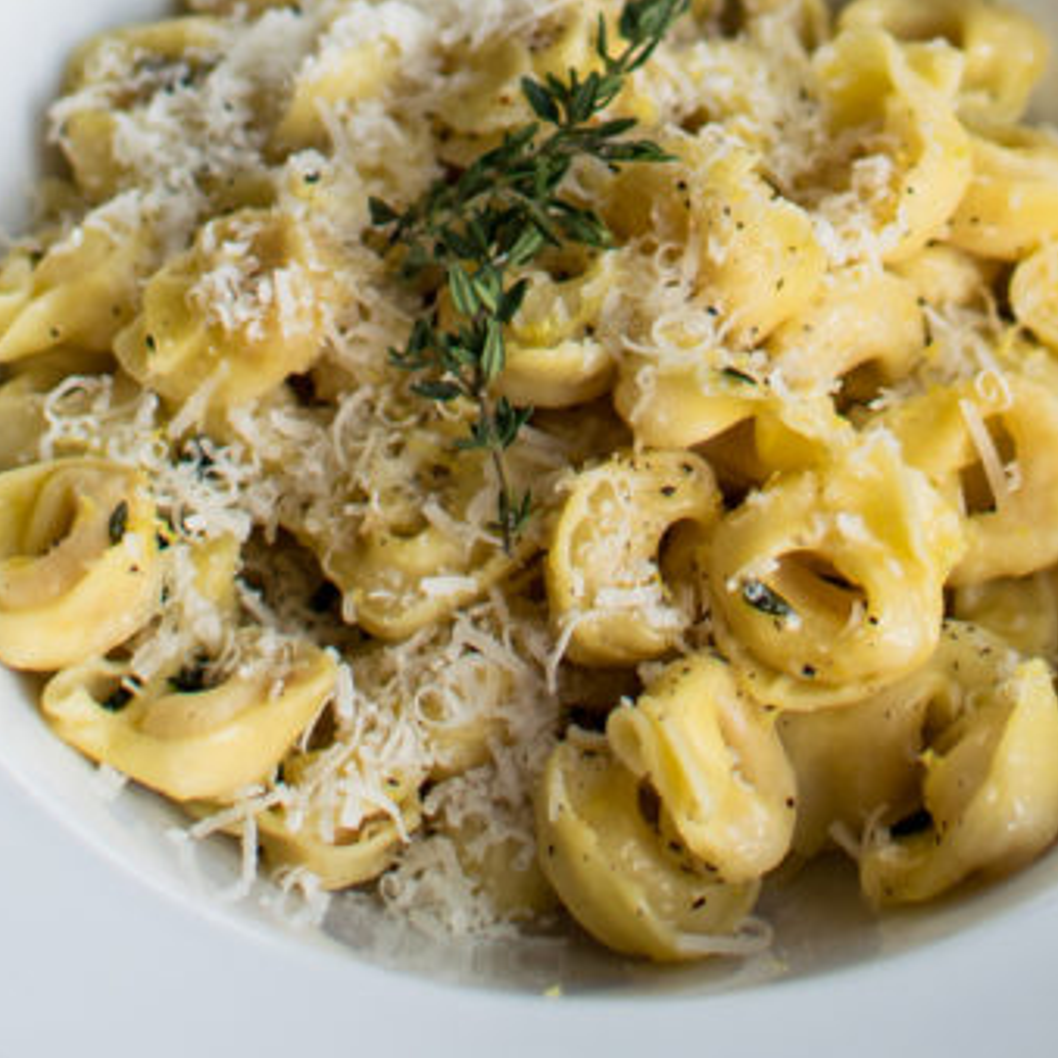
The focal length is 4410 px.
Report the longest visible dimension of the ring-shaped pasta seen at <198, 722>. (in m) 0.029m.
Guess how far the ring-shaped pasta seen at <198, 722> is from the lens. (in m) 0.476m.
Could you estimate how far the fresh thyme sprig seen at <516, 232> is from the camera in m? 0.494m.
